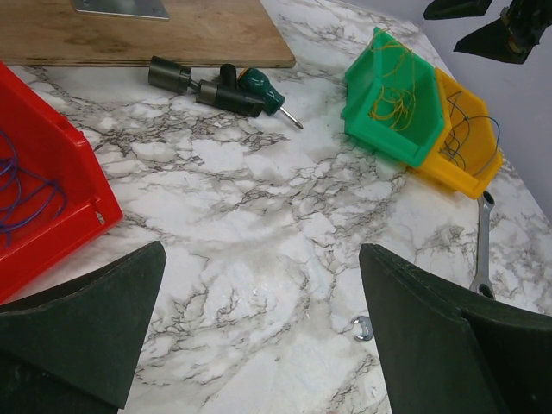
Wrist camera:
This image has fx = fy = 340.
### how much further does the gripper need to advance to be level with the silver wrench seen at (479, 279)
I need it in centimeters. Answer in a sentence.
Along where the gripper points, the separation between its tips and the silver wrench seen at (479, 279) is 14.0cm.

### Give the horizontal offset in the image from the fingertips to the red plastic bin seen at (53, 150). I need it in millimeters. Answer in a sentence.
The TCP must translate sideways to align with the red plastic bin seen at (53, 150), by 148mm left.

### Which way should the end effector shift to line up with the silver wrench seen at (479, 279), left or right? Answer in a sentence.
In the photo, the silver wrench seen at (479, 279) is found to the right of the gripper.

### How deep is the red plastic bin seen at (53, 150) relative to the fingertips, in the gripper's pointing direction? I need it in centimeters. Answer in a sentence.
Looking down the gripper's axis, the fingertips are behind the red plastic bin seen at (53, 150) by 9.8cm.

